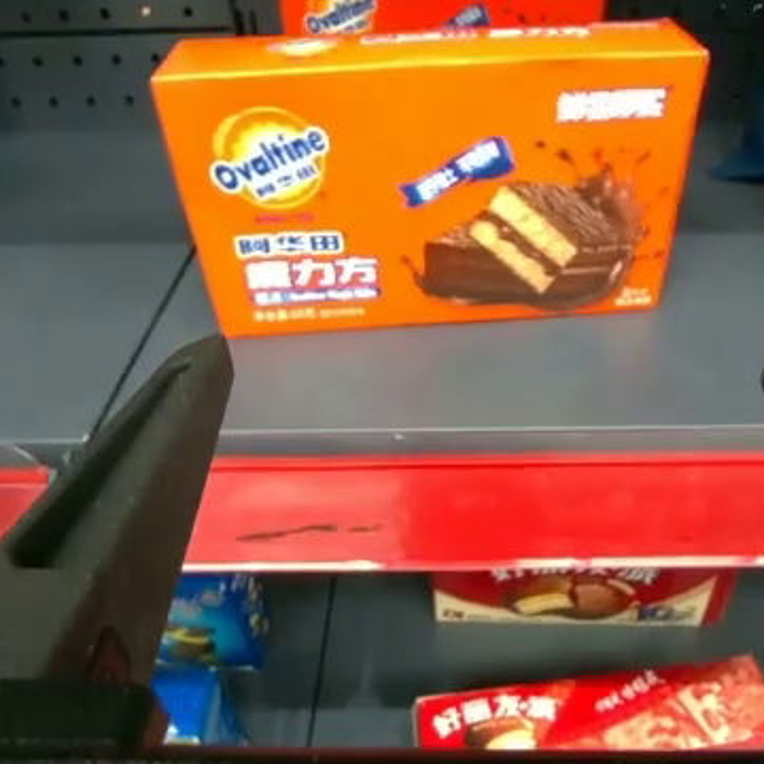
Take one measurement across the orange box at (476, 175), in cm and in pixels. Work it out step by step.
Actual span: about 19.8 cm
Opposite edges: (179, 189), (683, 167)
Span in the image = sqrt((683 - 179)^2 + (189 - 167)^2) = 504 px
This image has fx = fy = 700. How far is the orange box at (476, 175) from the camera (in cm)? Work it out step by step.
Depth = focal length * actual span / span in the image = 700 * 19.8 / 504 = 27.5 cm
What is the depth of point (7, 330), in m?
0.317
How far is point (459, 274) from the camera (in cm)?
30.1
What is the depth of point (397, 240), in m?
0.289
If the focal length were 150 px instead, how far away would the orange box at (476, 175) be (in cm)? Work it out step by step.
Depth = focal length * actual span / span in the image = 150 * 19.8 / 504 = 5.9 cm
